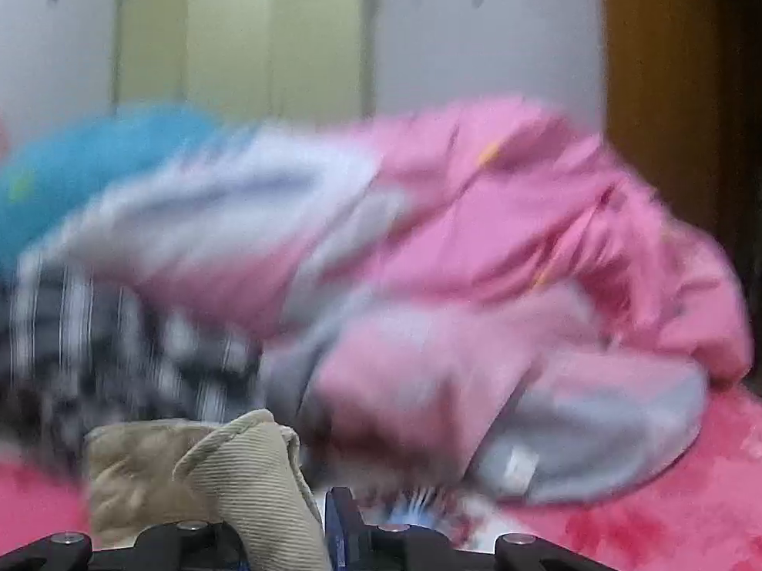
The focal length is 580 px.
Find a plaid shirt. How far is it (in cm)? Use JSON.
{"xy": [74, 353], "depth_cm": 54.7}
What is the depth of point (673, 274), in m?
0.792
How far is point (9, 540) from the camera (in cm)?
45.5
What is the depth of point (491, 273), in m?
0.724
